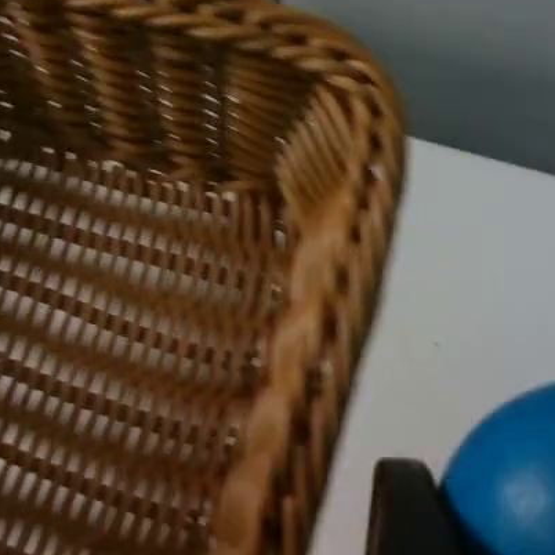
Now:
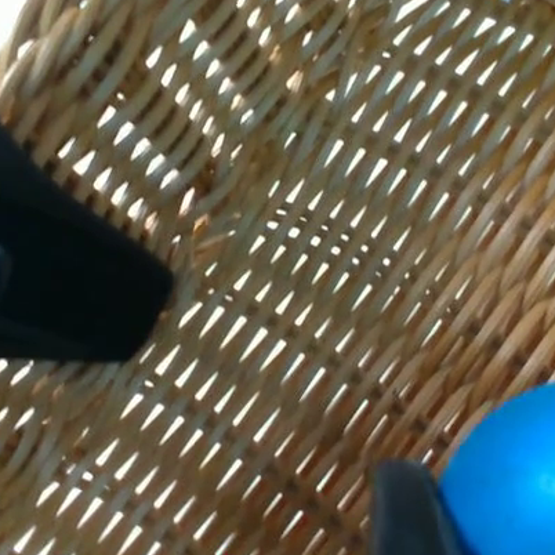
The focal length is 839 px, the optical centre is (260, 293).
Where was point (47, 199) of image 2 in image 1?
out of view
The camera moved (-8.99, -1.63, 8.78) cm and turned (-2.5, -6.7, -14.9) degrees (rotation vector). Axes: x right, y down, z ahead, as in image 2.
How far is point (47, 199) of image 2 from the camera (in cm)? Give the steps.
Same point in image 1: out of view, so can't triangulate
Estimated depth ~ 14.4 cm
